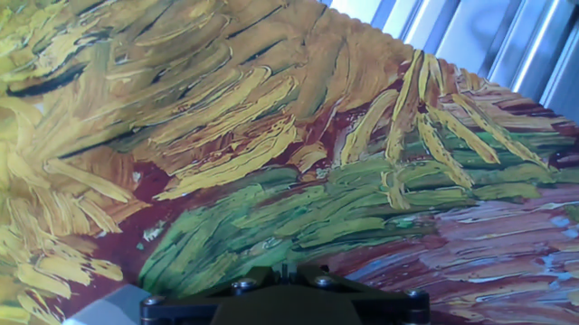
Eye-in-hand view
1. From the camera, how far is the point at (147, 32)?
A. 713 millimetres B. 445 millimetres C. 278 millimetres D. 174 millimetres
C
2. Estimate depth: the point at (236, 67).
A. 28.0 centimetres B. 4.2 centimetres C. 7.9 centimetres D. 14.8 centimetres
A
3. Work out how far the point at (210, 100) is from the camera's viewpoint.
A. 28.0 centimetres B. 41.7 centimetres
A
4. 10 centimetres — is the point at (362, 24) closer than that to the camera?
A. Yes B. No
B
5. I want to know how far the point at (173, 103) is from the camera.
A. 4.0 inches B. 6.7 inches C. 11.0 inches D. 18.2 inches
C
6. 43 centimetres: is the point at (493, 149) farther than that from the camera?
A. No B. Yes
A
